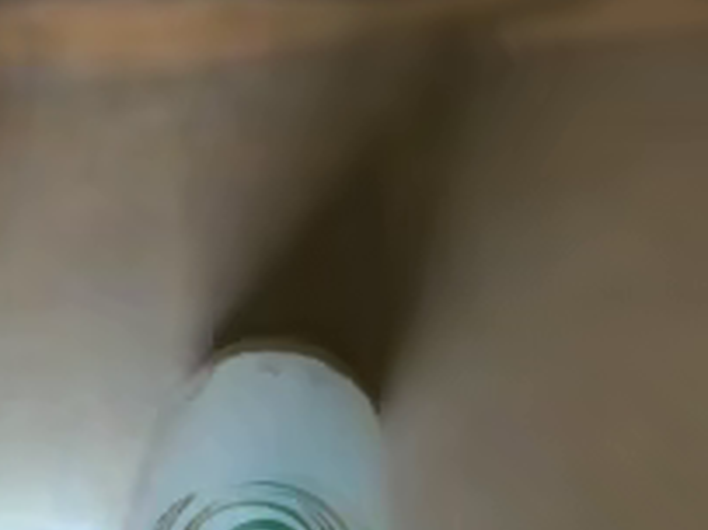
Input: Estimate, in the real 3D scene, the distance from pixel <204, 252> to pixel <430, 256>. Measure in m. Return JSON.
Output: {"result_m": 0.054}
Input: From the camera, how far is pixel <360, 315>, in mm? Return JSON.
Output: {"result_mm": 271}
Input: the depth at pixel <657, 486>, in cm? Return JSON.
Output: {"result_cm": 27.7}
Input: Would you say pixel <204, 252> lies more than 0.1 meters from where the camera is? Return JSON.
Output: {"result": true}
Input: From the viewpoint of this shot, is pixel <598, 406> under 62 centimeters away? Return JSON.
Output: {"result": true}
